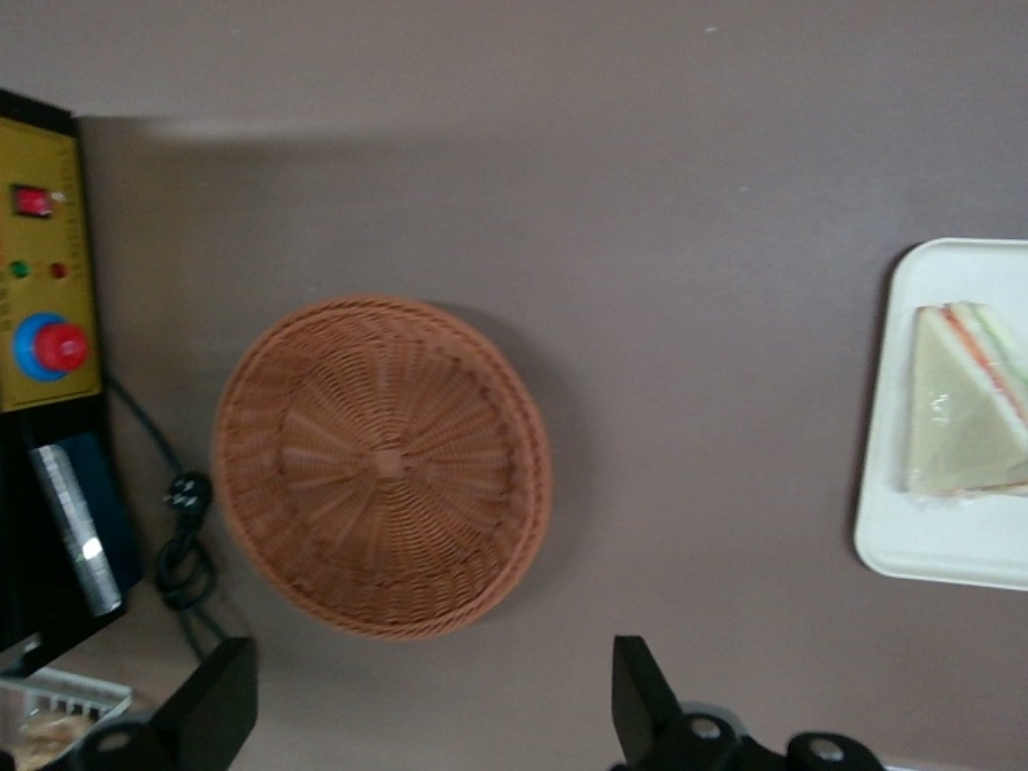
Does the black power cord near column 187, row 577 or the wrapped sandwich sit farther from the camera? the black power cord
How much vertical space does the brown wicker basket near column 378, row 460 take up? 2.1 inches
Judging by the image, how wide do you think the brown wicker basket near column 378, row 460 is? 11.4 inches
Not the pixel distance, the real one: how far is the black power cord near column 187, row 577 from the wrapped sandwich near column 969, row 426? 27.8 inches
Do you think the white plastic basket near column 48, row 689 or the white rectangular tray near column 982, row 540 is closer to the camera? the white rectangular tray
